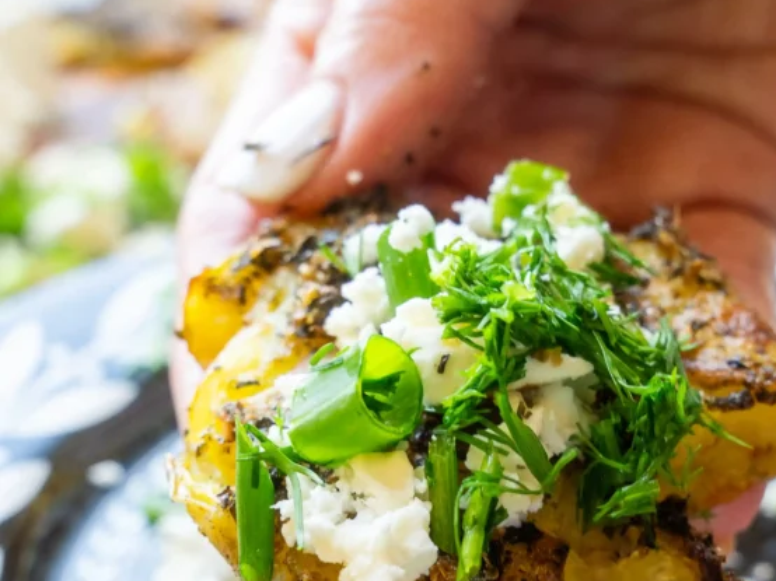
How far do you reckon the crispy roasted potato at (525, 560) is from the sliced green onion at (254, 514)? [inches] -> 1.2in.
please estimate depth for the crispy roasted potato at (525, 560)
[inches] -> 9.0in.
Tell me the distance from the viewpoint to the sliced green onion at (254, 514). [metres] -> 0.227m.
